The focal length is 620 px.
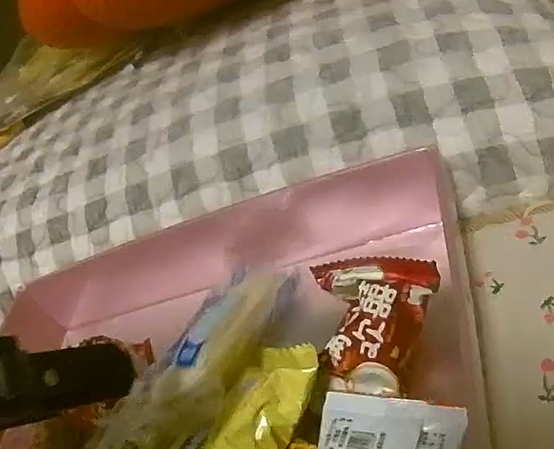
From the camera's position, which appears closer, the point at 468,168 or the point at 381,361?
the point at 381,361

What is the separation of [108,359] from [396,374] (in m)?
0.105

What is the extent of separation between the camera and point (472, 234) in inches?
11.02

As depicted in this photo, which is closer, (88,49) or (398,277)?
(398,277)

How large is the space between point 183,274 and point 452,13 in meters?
0.203

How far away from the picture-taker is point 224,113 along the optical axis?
1.101ft

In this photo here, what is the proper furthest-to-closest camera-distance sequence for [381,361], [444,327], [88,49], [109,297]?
1. [88,49]
2. [109,297]
3. [444,327]
4. [381,361]

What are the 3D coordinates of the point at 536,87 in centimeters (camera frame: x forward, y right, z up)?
(26.9, 11.9, 6.9)

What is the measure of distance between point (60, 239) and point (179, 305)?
8.8 cm

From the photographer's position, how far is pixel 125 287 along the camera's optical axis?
34.6 cm

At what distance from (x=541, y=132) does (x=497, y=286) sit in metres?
0.077

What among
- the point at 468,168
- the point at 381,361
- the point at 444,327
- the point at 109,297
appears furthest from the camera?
the point at 109,297

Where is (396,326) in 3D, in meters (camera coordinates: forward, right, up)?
(0.224, 0.044, -0.037)

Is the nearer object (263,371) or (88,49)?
(263,371)

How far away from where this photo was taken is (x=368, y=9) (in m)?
0.346

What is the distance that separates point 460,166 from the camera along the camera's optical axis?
0.281m

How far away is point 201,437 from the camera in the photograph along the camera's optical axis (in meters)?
0.219

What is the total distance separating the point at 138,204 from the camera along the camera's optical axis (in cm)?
34.2

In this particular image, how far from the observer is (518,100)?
0.270 m

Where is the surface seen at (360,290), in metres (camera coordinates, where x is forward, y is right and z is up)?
(0.232, 0.032, -0.025)

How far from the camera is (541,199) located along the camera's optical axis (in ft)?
0.906

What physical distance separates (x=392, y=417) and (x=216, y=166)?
0.577 feet

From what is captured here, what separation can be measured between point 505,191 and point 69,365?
0.685 feet
